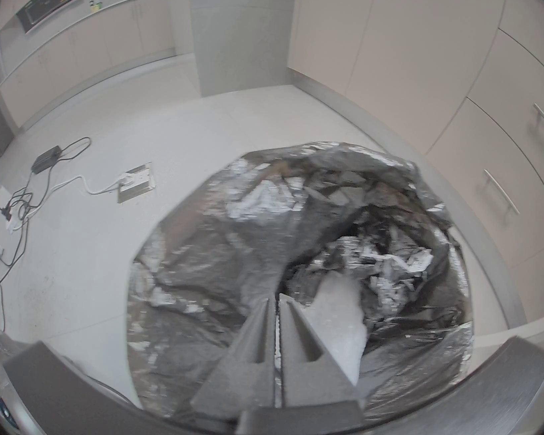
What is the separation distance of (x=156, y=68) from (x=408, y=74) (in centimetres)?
179.9

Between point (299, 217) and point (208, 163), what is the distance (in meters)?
0.432

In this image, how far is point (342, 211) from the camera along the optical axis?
0.122 meters

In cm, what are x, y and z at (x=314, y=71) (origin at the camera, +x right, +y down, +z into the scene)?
(19.0, -64.3, 59.8)

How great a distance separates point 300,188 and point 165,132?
65.7 cm

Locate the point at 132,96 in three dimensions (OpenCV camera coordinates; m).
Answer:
(-0.865, -0.726, 0.722)

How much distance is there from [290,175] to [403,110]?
1.878 ft

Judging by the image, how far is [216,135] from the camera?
20.78 inches

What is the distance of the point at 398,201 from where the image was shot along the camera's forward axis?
115 millimetres

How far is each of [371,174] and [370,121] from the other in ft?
2.115

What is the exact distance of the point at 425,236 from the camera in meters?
0.109

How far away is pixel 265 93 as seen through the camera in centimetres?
73.0

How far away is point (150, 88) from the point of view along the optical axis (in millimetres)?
771

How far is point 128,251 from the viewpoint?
1.044 feet

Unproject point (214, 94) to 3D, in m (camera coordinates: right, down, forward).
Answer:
(-0.282, -0.586, 0.687)

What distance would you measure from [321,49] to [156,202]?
2.713 feet

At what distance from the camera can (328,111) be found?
0.680m

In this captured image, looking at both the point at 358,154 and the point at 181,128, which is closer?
the point at 358,154

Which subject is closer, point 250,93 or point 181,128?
point 181,128

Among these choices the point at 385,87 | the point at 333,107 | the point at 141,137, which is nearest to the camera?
the point at 385,87

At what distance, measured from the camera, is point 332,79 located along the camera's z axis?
1.812 ft

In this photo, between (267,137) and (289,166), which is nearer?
(289,166)

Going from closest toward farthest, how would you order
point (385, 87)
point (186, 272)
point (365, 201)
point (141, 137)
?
point (186, 272), point (365, 201), point (385, 87), point (141, 137)
